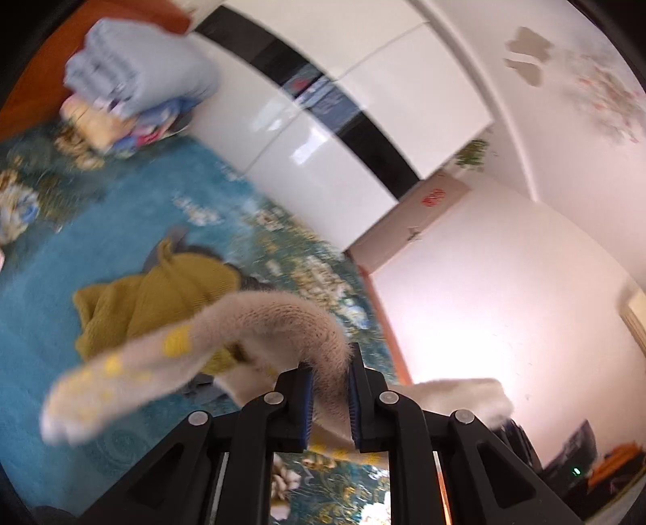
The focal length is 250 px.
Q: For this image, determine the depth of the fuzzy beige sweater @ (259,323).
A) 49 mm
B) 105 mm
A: B)
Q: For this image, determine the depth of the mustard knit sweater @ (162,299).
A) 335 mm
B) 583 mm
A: A)
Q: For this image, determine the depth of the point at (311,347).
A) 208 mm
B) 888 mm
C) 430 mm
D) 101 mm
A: D)
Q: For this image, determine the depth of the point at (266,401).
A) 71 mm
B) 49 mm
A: A)
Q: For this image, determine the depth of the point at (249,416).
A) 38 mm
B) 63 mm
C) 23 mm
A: B)
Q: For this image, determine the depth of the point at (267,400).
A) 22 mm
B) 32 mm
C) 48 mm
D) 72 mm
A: D)
